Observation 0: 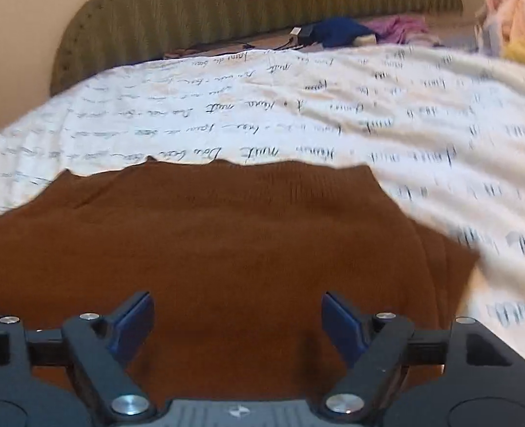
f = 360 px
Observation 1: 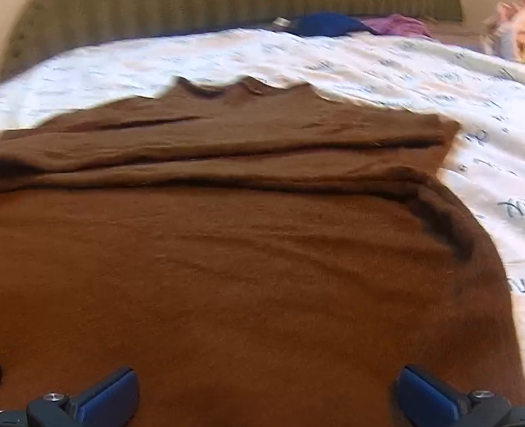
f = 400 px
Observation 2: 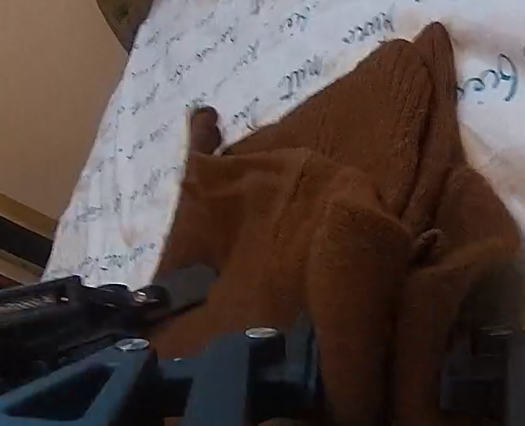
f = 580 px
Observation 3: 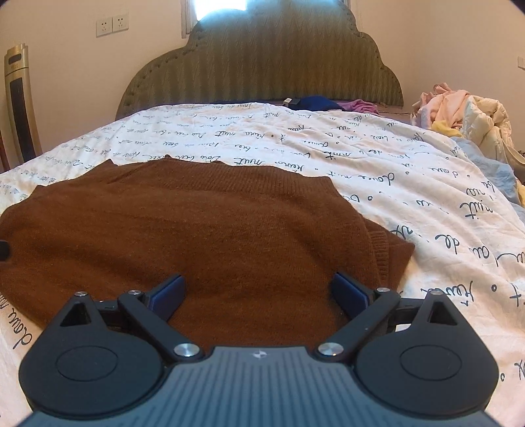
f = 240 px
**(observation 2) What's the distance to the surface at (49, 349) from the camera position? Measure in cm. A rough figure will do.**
The depth is 21cm.

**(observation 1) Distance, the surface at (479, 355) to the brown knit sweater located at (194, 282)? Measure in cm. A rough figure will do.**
That's roughly 13cm.

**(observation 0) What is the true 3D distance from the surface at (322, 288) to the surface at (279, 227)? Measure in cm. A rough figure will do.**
Straight line: 7cm.

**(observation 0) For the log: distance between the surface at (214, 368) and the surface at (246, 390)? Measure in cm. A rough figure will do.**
About 2cm.

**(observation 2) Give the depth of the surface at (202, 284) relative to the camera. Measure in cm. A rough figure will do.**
Around 22cm.

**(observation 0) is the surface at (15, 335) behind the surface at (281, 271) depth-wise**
No.

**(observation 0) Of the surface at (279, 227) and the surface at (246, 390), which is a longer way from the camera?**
The surface at (279, 227), it's more distant.

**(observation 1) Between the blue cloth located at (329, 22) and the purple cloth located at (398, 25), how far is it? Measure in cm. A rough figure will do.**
I get 19cm.

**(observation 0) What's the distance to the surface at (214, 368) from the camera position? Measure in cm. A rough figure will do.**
The surface at (214, 368) sits about 18cm away.

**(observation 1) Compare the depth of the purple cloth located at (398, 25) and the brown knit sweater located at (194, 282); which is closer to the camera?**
Closer: the brown knit sweater

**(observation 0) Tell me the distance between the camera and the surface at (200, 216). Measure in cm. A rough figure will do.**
Roughly 29cm.

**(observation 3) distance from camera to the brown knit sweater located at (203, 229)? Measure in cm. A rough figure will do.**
The depth is 19cm.

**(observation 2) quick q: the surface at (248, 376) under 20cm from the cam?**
Yes.

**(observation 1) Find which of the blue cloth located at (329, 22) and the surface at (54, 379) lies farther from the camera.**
I'd go with the blue cloth located at (329, 22).

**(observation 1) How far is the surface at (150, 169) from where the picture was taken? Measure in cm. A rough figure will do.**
Approximately 27cm.

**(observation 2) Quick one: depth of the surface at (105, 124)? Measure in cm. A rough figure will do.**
Roughly 76cm.

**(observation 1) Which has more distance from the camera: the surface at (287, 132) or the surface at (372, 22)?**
The surface at (372, 22) sits farther back.

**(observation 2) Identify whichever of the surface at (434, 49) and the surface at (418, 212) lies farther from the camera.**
the surface at (434, 49)

